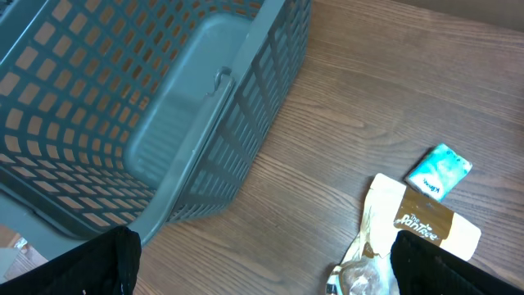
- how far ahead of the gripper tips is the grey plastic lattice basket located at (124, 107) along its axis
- 36.3 cm
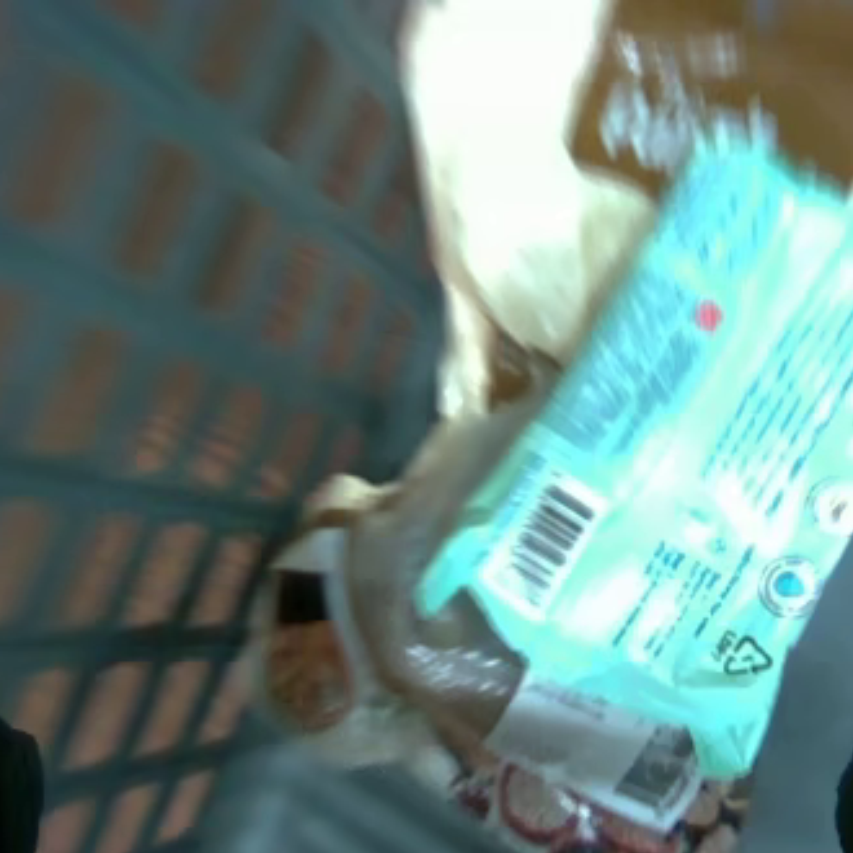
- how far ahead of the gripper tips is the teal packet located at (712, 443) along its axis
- 8.7 cm
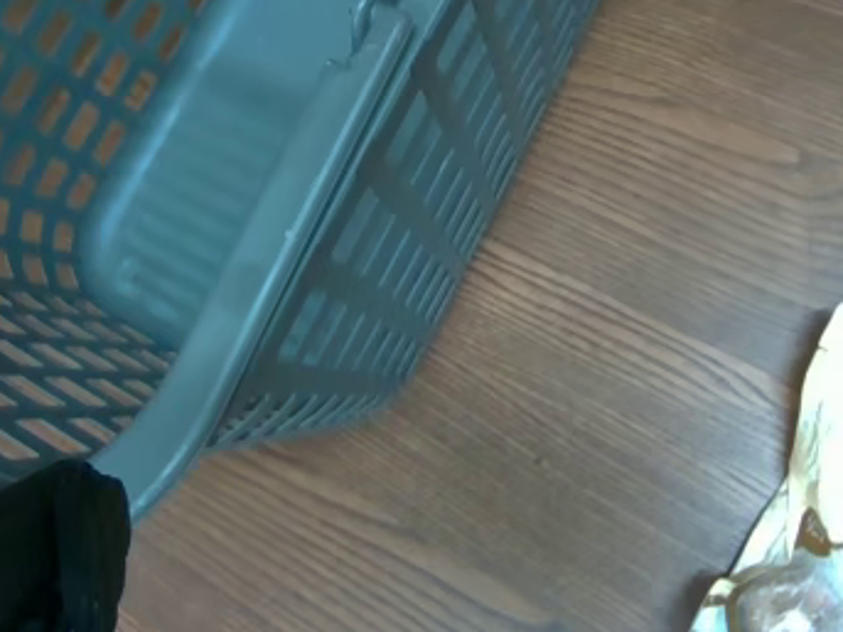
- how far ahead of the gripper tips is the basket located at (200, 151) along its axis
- 39.5 cm
